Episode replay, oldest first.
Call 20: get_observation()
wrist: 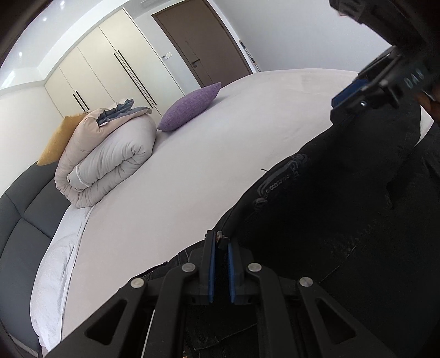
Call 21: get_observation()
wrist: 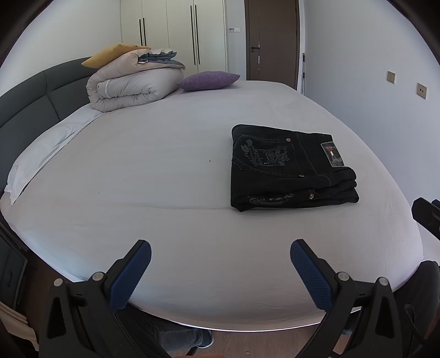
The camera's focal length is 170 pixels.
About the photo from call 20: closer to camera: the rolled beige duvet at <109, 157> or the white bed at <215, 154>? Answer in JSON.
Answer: {"value": "white bed"}
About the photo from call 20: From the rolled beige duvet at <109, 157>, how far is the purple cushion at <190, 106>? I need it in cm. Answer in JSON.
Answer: {"value_cm": 47.6}
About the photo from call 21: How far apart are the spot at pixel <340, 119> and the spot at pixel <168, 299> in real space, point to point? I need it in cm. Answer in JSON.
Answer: {"value_cm": 214.9}
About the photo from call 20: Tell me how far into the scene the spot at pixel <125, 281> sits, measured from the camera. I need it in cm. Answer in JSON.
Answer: {"value_cm": 26.5}
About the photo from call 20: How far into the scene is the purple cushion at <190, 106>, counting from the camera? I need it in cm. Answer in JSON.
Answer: {"value_cm": 80.7}
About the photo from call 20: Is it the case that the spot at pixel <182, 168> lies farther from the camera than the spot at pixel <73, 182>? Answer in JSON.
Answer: {"value": false}
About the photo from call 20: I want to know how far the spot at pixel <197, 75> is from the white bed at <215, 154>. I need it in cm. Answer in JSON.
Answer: {"value_cm": 248.7}
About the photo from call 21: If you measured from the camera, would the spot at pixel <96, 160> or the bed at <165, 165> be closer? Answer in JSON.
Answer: {"value": "bed at <165, 165>"}
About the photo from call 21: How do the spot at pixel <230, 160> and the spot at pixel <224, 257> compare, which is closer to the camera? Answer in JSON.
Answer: {"value": "spot at pixel <224, 257>"}
